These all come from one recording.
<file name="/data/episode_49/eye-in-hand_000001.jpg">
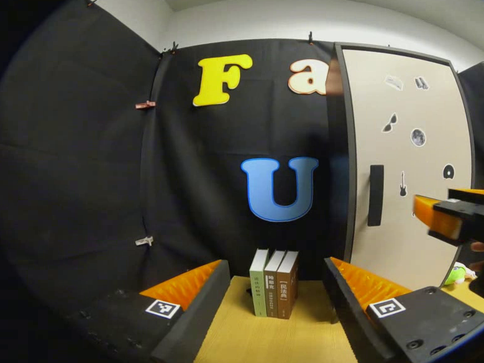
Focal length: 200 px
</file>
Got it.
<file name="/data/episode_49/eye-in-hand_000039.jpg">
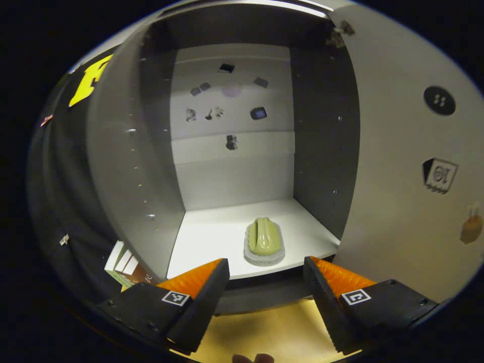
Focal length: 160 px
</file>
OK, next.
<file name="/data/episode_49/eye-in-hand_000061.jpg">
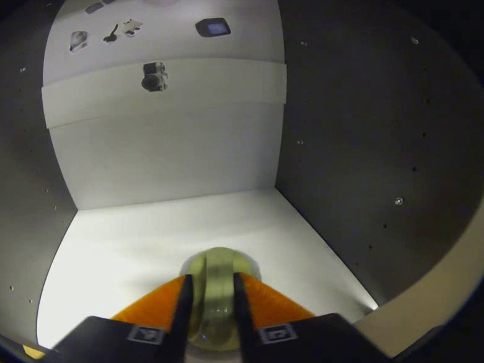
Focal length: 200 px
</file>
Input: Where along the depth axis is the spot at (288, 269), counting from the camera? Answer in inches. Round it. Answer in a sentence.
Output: In camera coordinates, the spot at (288, 269) has a depth of 8 inches.
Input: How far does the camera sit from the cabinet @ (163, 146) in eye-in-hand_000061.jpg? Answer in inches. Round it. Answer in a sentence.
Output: The distance between the lens and the cabinet @ (163, 146) in eye-in-hand_000061.jpg is 10 inches.
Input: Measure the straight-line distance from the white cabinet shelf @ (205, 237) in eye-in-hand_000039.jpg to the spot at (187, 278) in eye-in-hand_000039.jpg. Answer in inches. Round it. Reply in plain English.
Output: Straight-line distance, the white cabinet shelf @ (205, 237) in eye-in-hand_000039.jpg to the spot at (187, 278) in eye-in-hand_000039.jpg: 10 inches.
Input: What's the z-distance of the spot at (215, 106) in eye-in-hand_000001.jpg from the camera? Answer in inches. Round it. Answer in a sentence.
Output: The estimated depth of the spot at (215, 106) in eye-in-hand_000001.jpg from the camera is 34 inches.
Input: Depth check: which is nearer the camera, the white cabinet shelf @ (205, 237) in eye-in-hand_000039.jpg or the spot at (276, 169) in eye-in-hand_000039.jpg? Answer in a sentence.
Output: Between the white cabinet shelf @ (205, 237) in eye-in-hand_000039.jpg and the spot at (276, 169) in eye-in-hand_000039.jpg, the one that comes first in depth is the white cabinet shelf @ (205, 237) in eye-in-hand_000039.jpg.
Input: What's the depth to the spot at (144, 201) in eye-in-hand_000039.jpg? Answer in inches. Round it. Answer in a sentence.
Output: The range from the camera to the spot at (144, 201) in eye-in-hand_000039.jpg is 9 inches.
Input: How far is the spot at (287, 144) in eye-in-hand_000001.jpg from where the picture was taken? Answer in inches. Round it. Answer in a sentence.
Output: From where the picture was taken, the spot at (287, 144) in eye-in-hand_000001.jpg is about 33 inches away.
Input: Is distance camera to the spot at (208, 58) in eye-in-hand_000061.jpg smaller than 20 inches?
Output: yes
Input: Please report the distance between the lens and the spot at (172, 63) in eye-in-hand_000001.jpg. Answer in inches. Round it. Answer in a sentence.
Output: The spot at (172, 63) in eye-in-hand_000001.jpg has a depth from the camera of 34 inches.
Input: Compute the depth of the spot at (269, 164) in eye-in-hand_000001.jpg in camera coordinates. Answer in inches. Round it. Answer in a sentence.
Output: The range from the camera to the spot at (269, 164) in eye-in-hand_000001.jpg is 33 inches.
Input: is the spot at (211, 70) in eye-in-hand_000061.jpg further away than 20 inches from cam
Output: no
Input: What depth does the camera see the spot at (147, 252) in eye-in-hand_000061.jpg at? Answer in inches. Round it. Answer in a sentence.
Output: From where the picture was taken, the spot at (147, 252) in eye-in-hand_000061.jpg is about 8 inches away.
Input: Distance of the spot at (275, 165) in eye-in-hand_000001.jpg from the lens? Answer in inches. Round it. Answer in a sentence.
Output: The distance between the lens and the spot at (275, 165) in eye-in-hand_000001.jpg is 32 inches.
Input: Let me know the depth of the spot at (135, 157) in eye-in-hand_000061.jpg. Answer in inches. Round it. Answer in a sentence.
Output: In camera coordinates, the spot at (135, 157) in eye-in-hand_000061.jpg has a depth of 10 inches.
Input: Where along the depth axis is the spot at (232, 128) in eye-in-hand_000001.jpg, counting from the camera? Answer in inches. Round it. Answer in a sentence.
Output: The camera is separated from the spot at (232, 128) in eye-in-hand_000001.jpg by 33 inches.
